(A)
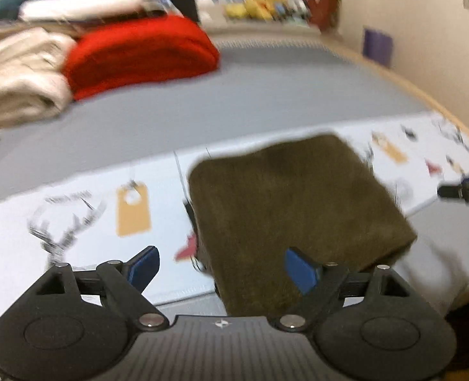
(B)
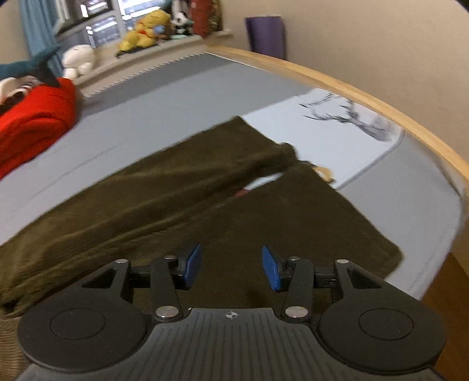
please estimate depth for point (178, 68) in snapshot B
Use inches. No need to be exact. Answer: 40 inches.
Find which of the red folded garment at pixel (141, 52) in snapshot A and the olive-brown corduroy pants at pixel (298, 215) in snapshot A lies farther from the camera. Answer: The red folded garment.
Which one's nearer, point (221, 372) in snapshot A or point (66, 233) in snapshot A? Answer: Point (221, 372) in snapshot A.
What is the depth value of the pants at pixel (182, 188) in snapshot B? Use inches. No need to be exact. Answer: 14 inches.
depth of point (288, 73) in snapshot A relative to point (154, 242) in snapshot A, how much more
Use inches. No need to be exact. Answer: 22 inches.
